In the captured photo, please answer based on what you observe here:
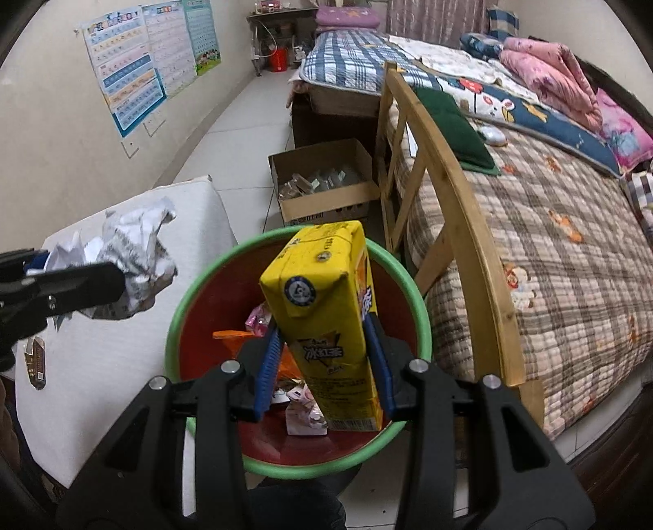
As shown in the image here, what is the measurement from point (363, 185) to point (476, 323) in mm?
604

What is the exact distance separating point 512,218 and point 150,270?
0.510 m

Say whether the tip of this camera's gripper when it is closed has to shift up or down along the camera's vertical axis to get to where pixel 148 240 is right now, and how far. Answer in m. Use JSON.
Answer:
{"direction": "up", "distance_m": 0.044}

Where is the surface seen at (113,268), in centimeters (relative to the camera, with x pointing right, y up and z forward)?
(-9.2, -0.5, 8.1)

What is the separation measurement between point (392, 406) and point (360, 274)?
62 millimetres

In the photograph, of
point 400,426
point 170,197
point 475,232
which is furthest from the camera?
point 170,197

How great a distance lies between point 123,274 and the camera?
8.6cm

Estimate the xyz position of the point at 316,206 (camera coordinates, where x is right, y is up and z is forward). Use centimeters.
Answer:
(-2.3, 13.7, 68.7)

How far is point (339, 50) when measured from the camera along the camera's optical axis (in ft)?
2.503

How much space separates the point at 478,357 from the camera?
0.167 m

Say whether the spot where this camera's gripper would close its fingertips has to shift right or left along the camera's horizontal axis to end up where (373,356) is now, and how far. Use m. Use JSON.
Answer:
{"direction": "right", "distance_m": 0.018}

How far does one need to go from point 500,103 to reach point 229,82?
1.869m

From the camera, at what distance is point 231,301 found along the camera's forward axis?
11.11 inches

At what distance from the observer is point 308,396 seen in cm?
24.5

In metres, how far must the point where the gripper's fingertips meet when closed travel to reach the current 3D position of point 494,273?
0.149

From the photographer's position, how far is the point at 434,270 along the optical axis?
1.020 feet

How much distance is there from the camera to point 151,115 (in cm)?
84.0

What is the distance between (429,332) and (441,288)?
0.112 metres

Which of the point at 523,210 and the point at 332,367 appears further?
the point at 523,210

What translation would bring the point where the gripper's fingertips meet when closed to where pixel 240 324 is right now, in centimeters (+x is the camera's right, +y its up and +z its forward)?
(-11.2, -5.4, 18.2)

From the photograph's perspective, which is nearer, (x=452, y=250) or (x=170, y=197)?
(x=452, y=250)

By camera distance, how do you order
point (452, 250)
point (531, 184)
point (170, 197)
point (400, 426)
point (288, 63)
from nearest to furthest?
point (400, 426)
point (452, 250)
point (170, 197)
point (531, 184)
point (288, 63)

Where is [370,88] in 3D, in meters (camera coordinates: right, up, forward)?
(0.134, 0.488, 0.607)

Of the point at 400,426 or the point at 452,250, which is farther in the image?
the point at 452,250

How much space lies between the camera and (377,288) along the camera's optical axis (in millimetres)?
260

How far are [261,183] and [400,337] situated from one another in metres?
0.962

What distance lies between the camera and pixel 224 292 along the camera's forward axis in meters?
0.268
